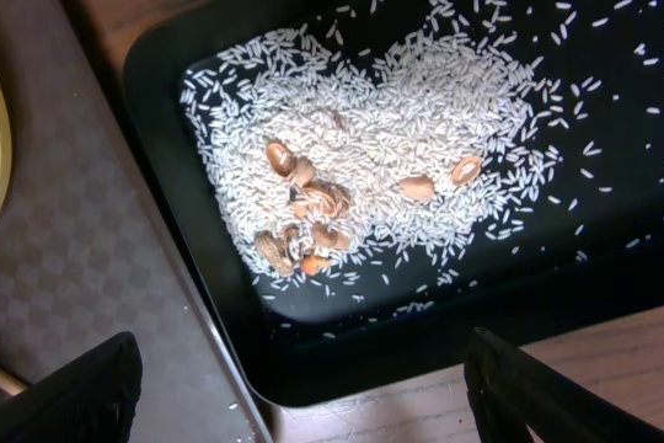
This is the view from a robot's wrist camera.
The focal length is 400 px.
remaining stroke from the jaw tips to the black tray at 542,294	103mm
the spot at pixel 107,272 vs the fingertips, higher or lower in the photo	Higher
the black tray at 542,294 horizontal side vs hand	Right
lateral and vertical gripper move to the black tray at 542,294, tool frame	130mm right and 52mm down
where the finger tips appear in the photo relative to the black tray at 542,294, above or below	Below
